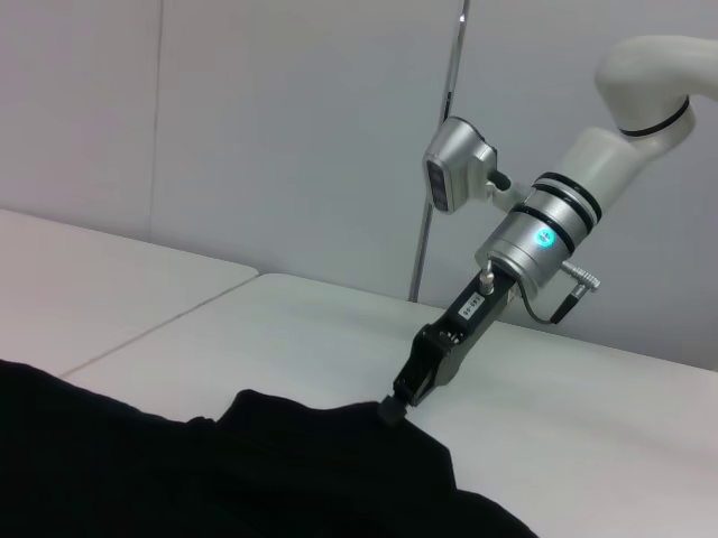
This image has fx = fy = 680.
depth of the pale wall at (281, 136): 33.1 in.
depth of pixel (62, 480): 15.3 in.
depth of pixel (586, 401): 24.7 in.
